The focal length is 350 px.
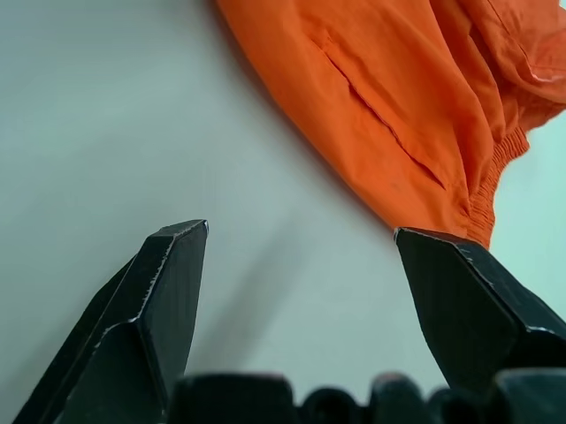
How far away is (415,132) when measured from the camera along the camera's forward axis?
0.20m

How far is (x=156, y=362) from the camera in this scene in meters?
0.06

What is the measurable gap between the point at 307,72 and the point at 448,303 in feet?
0.38

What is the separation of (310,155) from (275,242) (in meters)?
0.05

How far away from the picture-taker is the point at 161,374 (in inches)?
2.52

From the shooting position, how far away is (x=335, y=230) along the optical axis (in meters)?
0.18

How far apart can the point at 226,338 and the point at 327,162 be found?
100 mm

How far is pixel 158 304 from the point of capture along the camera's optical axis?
6.3 cm

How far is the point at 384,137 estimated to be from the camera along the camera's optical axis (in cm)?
18.8

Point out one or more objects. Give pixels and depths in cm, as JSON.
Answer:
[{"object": "elastic waistband", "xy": [483, 190], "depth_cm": 23.5}]

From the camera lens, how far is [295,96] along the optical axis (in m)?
0.16

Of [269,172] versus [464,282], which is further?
[269,172]

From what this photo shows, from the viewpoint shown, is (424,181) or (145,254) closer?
(145,254)

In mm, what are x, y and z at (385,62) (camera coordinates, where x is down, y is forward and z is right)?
(-82, 191, 58)

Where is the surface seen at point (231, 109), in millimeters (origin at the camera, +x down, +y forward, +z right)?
(-44, 151, -20)

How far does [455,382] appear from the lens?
7.2 cm

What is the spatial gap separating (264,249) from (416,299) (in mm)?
72

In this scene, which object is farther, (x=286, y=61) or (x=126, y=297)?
(x=286, y=61)
